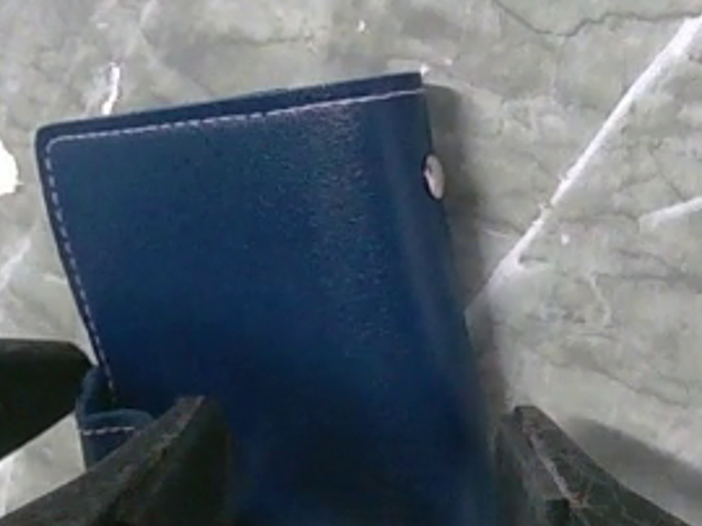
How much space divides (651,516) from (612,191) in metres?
0.061

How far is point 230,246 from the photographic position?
0.160 metres

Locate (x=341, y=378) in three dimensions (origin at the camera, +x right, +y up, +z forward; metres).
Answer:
(-0.001, -0.018, 0.156)

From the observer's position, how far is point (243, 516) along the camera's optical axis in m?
0.172

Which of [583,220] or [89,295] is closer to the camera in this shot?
[583,220]

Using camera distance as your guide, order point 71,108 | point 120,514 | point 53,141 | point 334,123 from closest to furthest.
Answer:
point 120,514
point 334,123
point 53,141
point 71,108

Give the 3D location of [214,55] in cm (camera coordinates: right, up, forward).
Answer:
(-2.3, 3.5, 17.8)

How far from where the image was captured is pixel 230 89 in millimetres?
178

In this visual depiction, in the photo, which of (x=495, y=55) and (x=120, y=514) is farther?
(x=495, y=55)

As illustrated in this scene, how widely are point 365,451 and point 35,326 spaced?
0.096m

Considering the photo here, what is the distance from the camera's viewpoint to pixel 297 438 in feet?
0.535

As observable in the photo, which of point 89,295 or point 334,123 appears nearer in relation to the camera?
point 334,123

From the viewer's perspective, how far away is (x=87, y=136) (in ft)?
0.557

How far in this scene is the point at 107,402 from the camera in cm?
18.9

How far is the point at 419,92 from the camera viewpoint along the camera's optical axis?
0.150 meters

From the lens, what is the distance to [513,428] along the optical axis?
0.425 ft

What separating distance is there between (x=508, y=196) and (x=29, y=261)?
111mm

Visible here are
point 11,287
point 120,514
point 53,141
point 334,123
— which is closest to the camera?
point 120,514

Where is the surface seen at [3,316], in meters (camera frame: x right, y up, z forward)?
(-0.076, -0.012, 0.226)

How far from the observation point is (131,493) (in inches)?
4.25

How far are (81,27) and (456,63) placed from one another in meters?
0.078

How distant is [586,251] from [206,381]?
0.066 m

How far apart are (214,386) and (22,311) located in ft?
0.236
